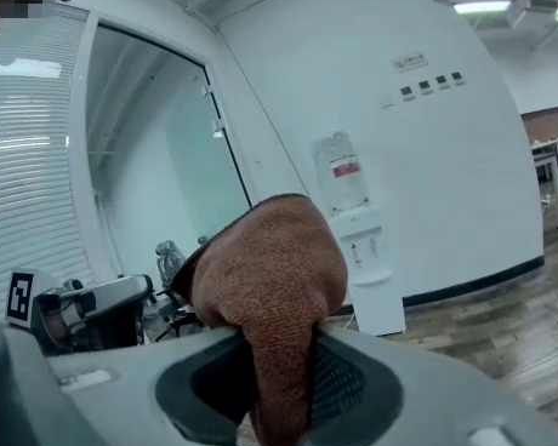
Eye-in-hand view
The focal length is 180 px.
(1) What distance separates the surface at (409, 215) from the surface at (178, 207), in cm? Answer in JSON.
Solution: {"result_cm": 218.0}
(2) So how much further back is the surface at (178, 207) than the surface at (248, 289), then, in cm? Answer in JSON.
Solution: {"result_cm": 186.7}
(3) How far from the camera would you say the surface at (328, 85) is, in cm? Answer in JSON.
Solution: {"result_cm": 105.8}
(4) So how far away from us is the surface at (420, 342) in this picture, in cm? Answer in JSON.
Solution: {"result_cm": 78.5}
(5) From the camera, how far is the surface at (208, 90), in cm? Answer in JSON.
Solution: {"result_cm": 116.3}
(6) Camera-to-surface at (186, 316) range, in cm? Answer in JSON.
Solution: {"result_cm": 206.6}
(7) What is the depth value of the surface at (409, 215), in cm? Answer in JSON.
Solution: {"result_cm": 101.6}
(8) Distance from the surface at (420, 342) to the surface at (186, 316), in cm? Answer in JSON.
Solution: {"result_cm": 246.0}
